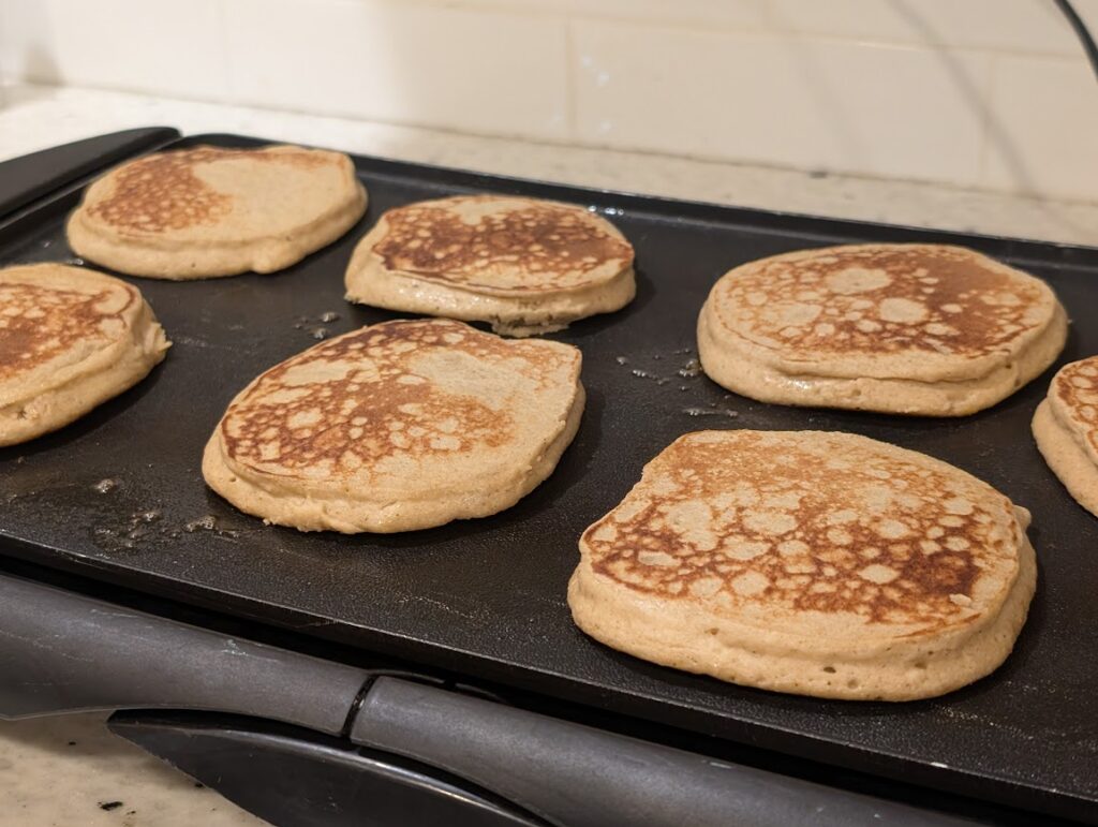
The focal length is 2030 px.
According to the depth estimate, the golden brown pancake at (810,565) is forty-nine centimetres from the camera.
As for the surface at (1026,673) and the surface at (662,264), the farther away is the surface at (662,264).
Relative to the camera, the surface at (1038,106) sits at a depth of seventy-two centimetres.
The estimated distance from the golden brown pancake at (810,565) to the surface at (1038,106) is twenty-nine centimetres.
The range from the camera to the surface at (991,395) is fifty-eight centimetres.
